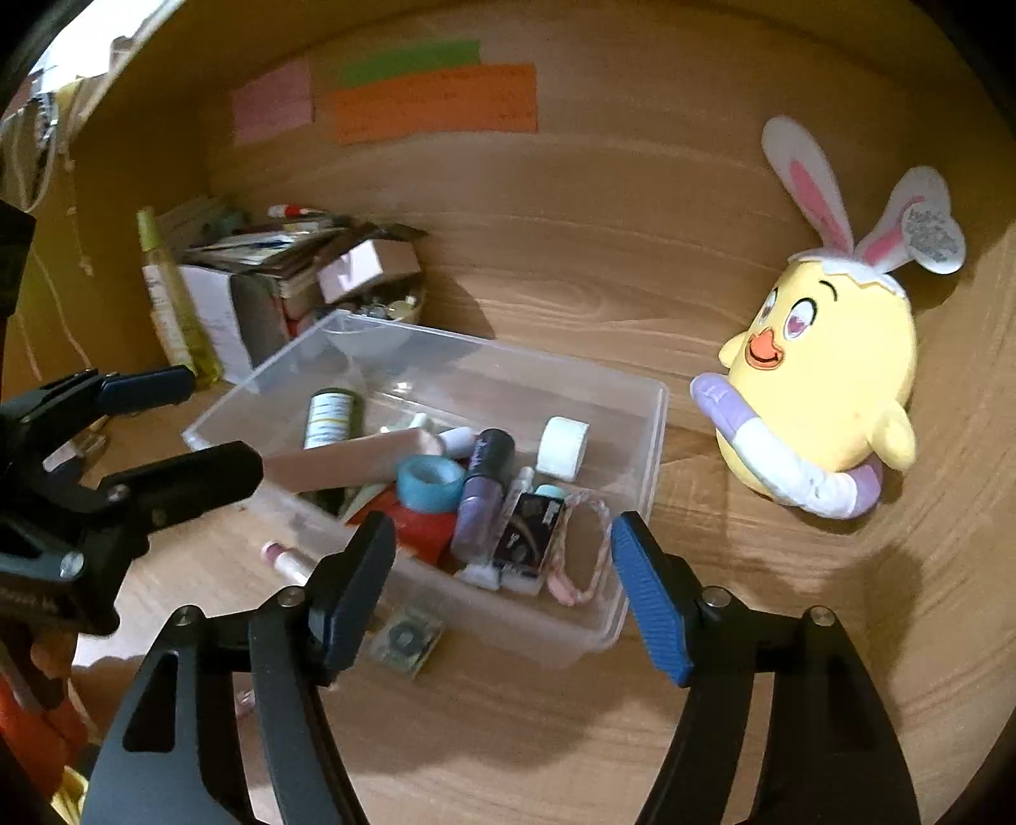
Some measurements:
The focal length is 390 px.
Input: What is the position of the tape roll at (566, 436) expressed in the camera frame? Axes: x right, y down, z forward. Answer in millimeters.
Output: (41, 9, 240)
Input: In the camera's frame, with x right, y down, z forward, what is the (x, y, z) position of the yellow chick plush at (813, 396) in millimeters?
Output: (176, -14, 169)
